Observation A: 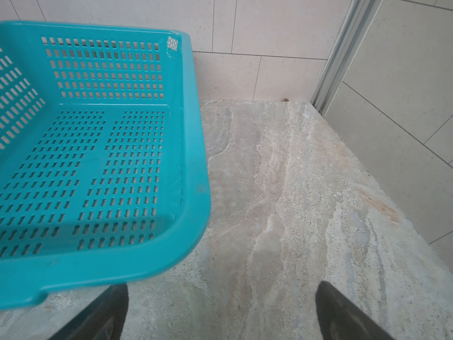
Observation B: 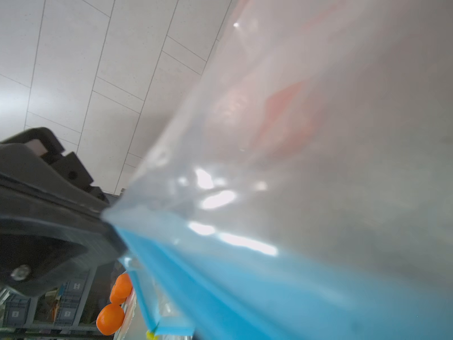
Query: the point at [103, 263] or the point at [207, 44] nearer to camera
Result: The point at [103, 263].
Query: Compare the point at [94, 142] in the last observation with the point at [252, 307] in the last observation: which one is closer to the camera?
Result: The point at [252, 307] in the last observation.
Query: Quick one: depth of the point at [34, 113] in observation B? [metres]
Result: 0.516 metres.
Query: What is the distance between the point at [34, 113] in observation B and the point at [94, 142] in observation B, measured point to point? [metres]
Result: 0.152 metres.
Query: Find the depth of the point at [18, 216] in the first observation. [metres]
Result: 0.187 metres.
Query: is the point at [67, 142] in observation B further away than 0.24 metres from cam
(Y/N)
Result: Y.
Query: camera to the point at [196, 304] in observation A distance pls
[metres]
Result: 0.155 metres.
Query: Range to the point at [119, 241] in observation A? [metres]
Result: 0.181 metres.
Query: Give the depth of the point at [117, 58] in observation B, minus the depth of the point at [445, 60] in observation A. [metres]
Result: 0.273 metres.
